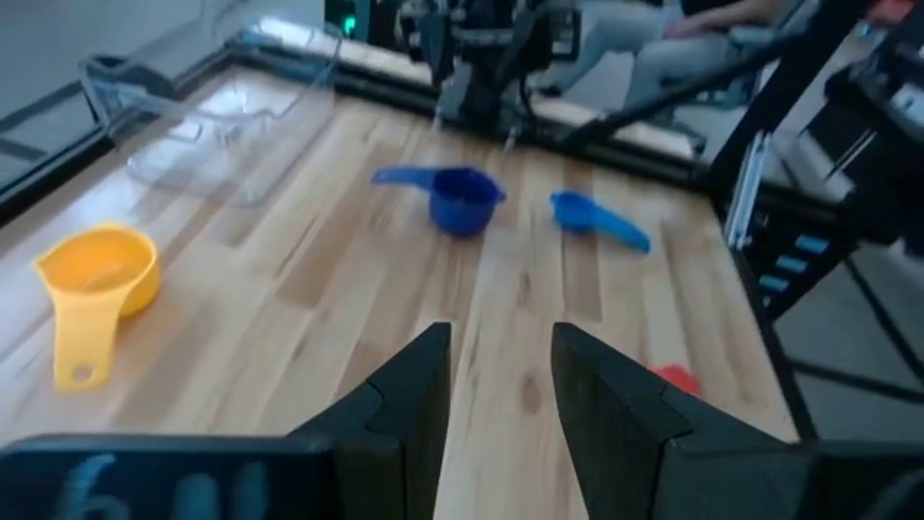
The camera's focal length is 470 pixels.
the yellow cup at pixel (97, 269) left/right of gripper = left
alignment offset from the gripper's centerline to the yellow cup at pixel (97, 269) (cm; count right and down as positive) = (-31, 8)
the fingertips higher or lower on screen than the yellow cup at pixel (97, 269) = lower
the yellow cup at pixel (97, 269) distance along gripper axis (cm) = 25
